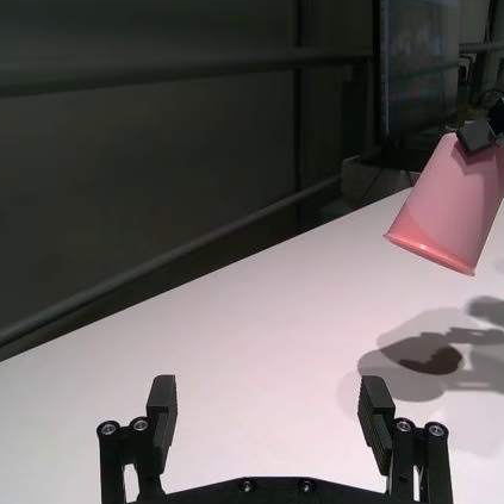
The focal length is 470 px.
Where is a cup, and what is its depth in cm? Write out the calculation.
Position in the image: (449, 204)
Edge pixels: (427, 259), (469, 155)
Span in the image = √((469 - 427)² + (259 - 155)²) = 112 px
True span ≈ 7.3 cm
Depth = focal length × true span / span in the image = 470 × 7.3 / 112 = 30.6 cm
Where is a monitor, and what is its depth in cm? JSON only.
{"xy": [420, 50], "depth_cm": 114.9}
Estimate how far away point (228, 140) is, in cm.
123.1
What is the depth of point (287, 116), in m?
1.413
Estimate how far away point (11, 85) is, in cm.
57.5
